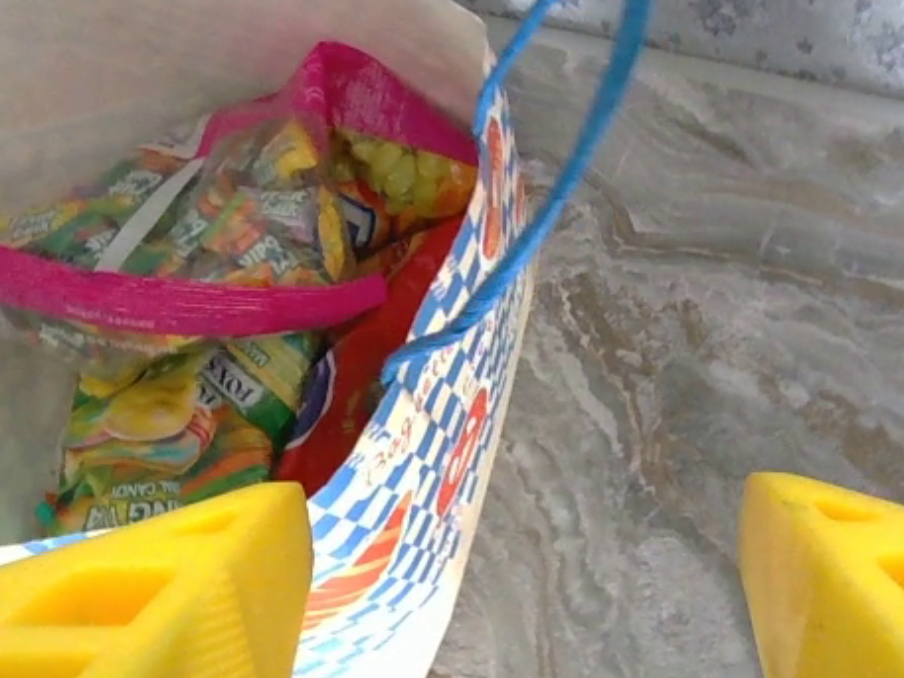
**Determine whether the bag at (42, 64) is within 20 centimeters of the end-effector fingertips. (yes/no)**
no

